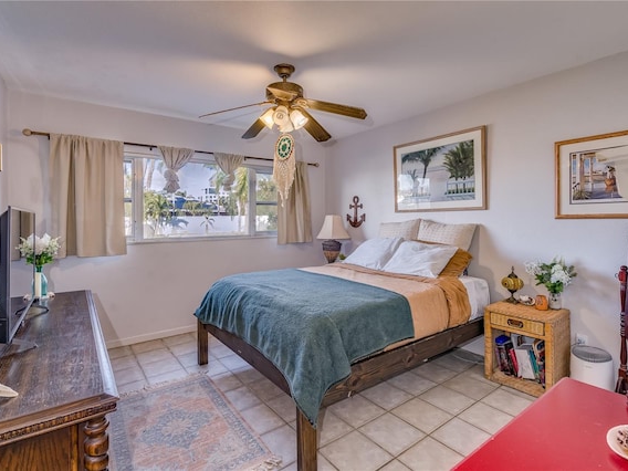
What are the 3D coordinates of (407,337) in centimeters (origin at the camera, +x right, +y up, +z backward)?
(64, -70, -229)

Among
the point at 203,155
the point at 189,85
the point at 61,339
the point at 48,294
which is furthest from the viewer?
the point at 203,155

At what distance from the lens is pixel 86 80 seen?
280 cm

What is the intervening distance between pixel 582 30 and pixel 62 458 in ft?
10.9

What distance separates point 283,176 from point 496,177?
78.9 inches

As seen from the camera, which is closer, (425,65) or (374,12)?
(374,12)

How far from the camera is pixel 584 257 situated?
2.61 m

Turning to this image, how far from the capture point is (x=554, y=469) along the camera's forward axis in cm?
71

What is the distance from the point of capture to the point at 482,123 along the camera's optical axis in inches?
126

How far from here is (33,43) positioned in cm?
224

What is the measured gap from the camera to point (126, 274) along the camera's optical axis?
3.56 m

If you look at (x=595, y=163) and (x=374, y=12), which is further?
(x=595, y=163)

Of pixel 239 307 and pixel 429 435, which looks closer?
pixel 429 435

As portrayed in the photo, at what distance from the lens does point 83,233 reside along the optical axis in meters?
3.23

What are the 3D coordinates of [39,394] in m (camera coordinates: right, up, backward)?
(-0.84, -0.48, -1.01)

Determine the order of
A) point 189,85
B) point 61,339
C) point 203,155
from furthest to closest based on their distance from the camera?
point 203,155 → point 189,85 → point 61,339

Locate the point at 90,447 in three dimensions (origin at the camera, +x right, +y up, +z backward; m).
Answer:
(-0.66, -0.62, -0.98)

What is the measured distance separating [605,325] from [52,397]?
335 cm

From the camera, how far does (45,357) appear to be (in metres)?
1.30

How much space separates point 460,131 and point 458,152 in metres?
0.21

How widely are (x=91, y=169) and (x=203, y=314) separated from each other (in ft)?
6.09

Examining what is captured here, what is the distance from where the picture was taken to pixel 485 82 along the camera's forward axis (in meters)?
2.90

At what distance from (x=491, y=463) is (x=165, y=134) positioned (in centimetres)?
398
